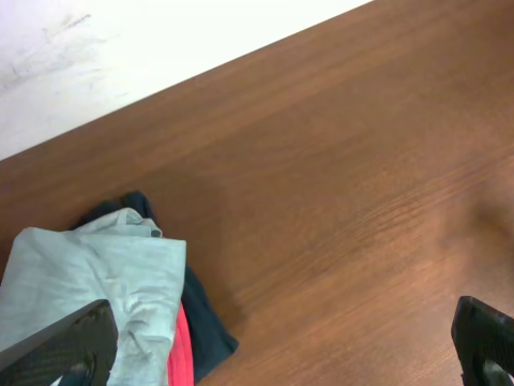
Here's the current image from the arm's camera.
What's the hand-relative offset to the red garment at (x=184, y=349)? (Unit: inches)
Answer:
left 4.5, then down 10.1, then forward 8.0
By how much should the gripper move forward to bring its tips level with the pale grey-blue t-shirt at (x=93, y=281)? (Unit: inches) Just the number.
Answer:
8.5
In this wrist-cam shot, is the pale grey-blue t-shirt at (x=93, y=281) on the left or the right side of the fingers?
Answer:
left
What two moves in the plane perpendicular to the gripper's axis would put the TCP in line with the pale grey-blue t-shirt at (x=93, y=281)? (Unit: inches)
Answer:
left 8.0, then down 6.7
